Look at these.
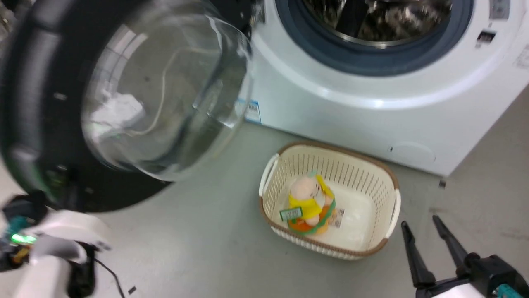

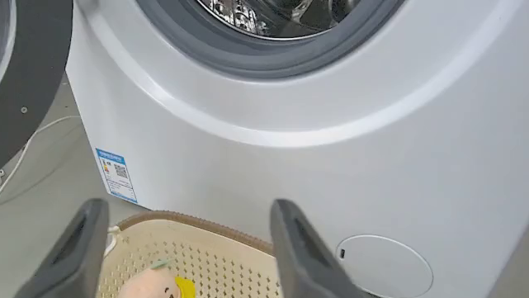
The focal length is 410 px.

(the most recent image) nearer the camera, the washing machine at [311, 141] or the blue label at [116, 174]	the washing machine
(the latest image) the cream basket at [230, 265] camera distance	53 cm
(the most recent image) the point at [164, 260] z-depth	56 cm
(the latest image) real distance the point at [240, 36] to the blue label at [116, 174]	35 cm
